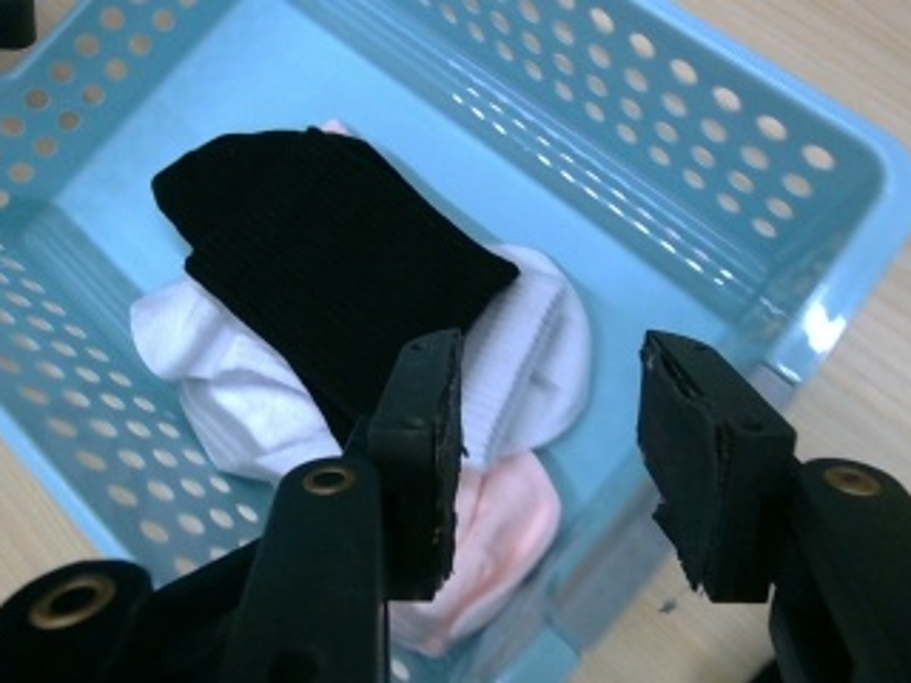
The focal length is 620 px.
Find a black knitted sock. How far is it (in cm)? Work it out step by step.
Pixel: (337, 263)
Edges: (242, 317), (398, 172)
Size in the image = sqrt((398 - 242)**2 + (317 - 172)**2) = 213 px
Real size ~ 7.5 cm
Distance = focal length * real size / size in the image = 620 * 7.5 / 213 = 21.8 cm
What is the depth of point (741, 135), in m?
0.183
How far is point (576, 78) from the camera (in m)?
0.221
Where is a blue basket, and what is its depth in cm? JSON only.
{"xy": [602, 135], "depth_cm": 23.8}
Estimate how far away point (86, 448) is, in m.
0.185
